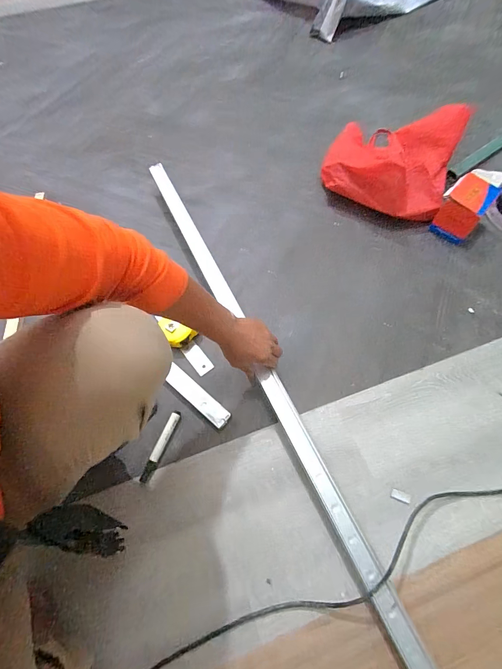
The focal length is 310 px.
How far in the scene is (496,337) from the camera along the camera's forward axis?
2.281 ft

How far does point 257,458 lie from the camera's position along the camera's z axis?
0.607 m

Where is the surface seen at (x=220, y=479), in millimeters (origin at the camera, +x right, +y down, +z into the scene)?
(-58, 278, 600)

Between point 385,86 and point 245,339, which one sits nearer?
point 245,339

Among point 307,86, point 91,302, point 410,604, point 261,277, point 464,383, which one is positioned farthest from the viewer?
point 307,86

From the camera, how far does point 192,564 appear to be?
540mm

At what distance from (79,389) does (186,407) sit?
0.358 m

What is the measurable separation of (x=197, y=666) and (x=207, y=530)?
175 mm

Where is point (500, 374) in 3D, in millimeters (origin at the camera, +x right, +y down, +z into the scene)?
(525, 83, 660)

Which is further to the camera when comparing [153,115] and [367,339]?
[153,115]

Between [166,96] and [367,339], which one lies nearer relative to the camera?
[367,339]

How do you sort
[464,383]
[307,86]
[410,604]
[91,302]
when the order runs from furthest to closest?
[307,86] > [464,383] > [410,604] > [91,302]

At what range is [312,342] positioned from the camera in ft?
2.381

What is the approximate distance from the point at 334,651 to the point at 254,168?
3.729 ft

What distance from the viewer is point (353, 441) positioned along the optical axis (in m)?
0.615

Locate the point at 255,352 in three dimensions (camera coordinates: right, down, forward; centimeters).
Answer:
(0.8, 3.3, 56.7)

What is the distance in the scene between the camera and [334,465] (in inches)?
23.17

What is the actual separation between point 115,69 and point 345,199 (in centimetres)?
105.0

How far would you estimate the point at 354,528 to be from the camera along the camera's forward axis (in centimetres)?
51.2

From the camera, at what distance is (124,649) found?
0.478 metres

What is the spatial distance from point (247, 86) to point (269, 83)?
8.4 cm

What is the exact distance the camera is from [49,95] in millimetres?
1249

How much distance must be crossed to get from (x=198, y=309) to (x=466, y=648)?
651 mm
